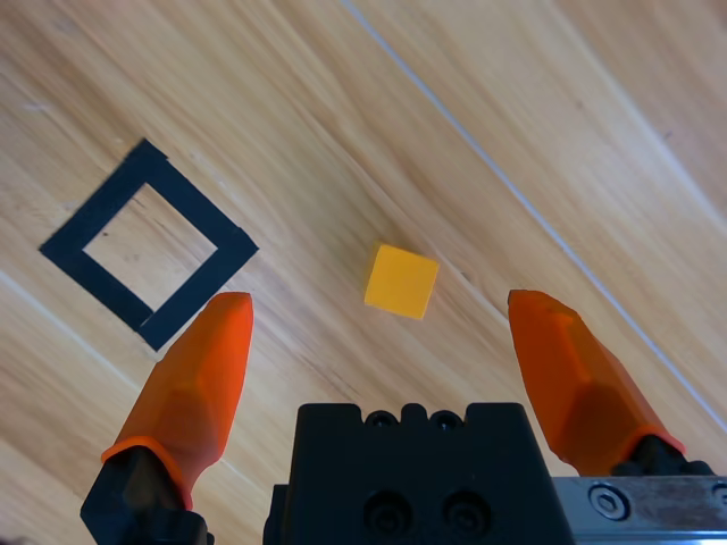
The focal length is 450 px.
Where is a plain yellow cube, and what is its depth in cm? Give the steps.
Location: (402, 278)
Edges: (371, 272), (431, 291)
Size in the image = sqrt((431 - 371)^2 + (291 - 272)^2) = 63 px
Physical size ≈ 3.9 cm
Depth = focal length * physical size / size in the image = 450 * 3.9 / 63 = 27.9 cm
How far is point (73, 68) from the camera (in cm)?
27.8
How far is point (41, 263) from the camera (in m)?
0.29
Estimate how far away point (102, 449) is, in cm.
31.4
